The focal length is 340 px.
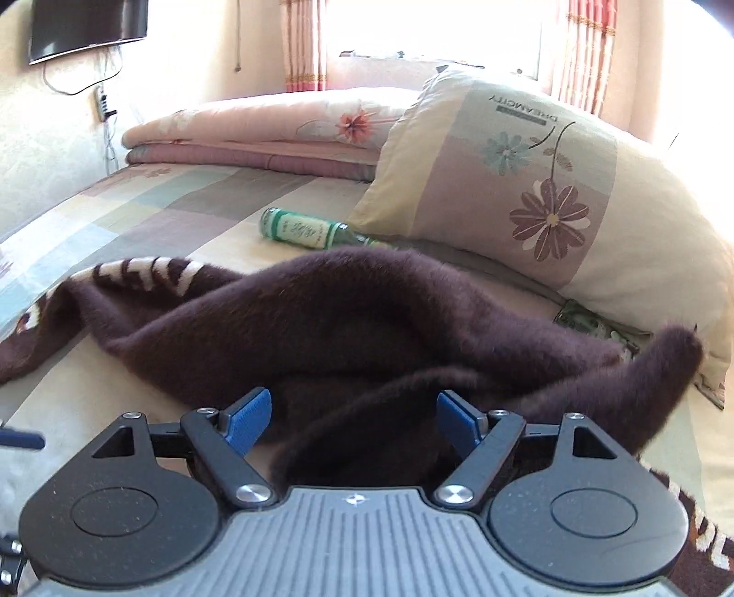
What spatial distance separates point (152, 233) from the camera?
1.821 ft

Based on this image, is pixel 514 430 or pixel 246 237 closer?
pixel 514 430

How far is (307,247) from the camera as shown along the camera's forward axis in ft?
1.657

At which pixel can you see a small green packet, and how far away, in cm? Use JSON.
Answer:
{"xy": [587, 322], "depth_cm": 37.4}

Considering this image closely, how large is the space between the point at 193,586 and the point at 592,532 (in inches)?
2.55

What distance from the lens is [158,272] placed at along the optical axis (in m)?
0.356

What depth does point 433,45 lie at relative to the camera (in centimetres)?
173.8

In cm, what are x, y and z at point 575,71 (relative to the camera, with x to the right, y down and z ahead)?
(130.3, -144.6, 130.3)

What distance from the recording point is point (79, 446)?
0.755 ft

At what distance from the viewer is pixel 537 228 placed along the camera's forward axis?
1.243 ft

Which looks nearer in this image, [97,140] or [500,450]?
[500,450]

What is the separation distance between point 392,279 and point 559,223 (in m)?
0.304

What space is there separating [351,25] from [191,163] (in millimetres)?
1918

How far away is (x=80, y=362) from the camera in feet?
1.005

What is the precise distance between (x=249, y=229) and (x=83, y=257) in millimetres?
344

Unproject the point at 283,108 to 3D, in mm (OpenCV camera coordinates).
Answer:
(-168, -487, 682)

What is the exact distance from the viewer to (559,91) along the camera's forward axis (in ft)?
4.710

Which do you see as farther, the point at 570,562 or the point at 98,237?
the point at 98,237

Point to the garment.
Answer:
(344, 322)
